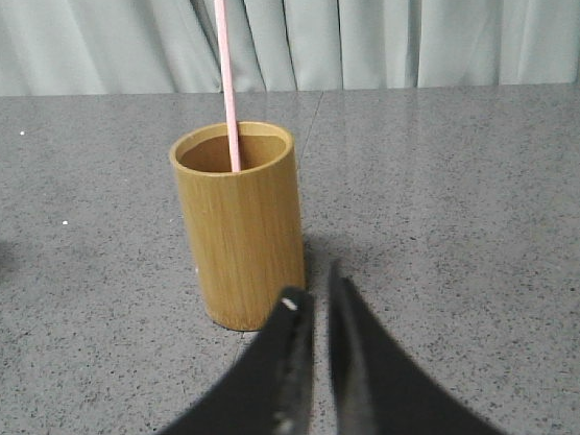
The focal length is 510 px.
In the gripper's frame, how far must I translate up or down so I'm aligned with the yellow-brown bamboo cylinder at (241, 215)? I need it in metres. 0.061 metres down
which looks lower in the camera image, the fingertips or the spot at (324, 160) The fingertips
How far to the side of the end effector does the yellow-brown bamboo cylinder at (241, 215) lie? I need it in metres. 0.046 metres to the left
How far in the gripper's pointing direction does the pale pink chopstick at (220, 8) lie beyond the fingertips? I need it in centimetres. 24.9 centimetres
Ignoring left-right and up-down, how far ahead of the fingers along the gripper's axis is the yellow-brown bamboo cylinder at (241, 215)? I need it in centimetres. 19.4 centimetres
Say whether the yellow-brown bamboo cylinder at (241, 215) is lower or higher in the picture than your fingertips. Higher
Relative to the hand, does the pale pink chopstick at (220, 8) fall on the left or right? Left
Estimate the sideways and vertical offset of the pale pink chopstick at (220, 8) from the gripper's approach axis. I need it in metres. 0.061 metres to the left; 0.059 metres up
